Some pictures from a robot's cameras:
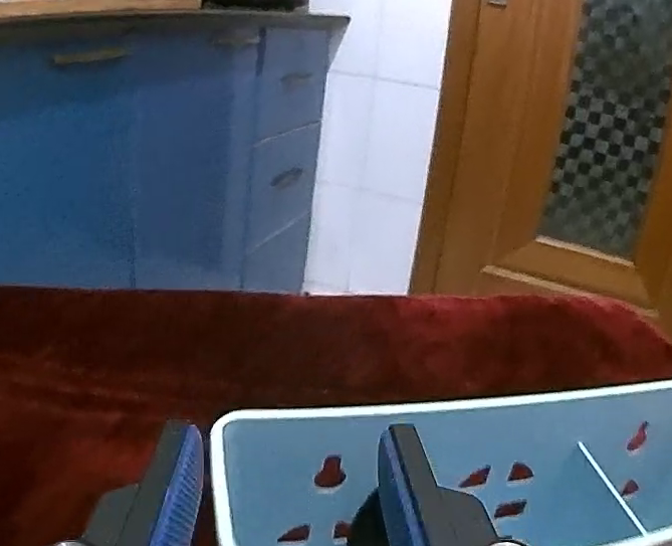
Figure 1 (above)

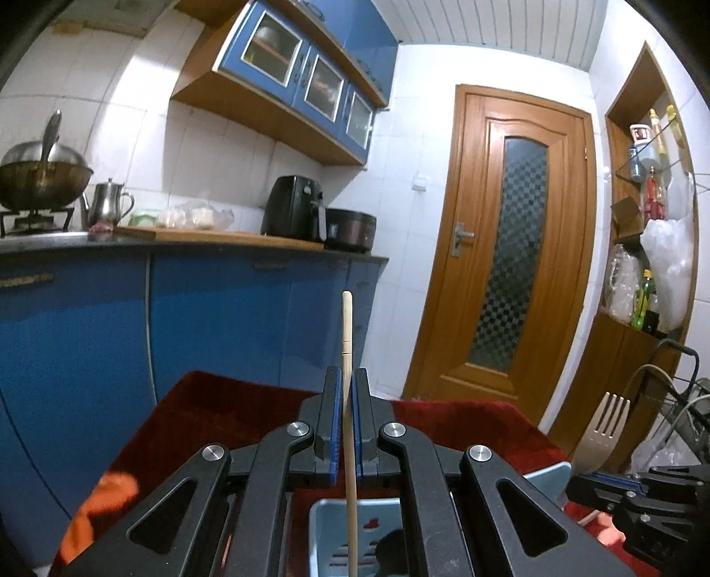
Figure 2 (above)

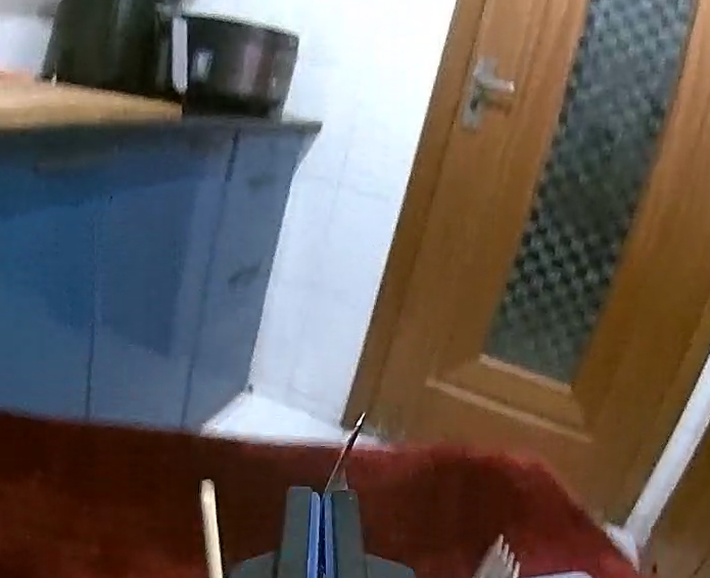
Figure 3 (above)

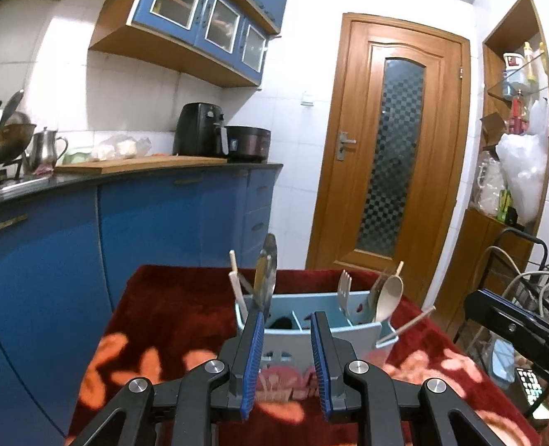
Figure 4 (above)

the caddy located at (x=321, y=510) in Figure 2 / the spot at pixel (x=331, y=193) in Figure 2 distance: 1.70 m
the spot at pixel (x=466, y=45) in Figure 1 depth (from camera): 1.39 m
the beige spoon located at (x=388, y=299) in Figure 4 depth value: 0.28 m
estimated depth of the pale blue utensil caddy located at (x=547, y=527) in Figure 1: 0.21 m
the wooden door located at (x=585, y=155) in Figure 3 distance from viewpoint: 1.43 m
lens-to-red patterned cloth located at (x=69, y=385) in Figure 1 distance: 0.33 m
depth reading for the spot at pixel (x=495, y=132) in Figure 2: 1.13 m
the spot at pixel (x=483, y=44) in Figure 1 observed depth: 1.37 m
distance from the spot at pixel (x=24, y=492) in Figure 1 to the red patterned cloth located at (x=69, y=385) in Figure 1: 0.09 m
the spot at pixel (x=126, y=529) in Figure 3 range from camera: 0.38 m
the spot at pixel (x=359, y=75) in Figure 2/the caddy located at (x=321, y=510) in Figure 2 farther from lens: The spot at pixel (x=359, y=75) in Figure 2
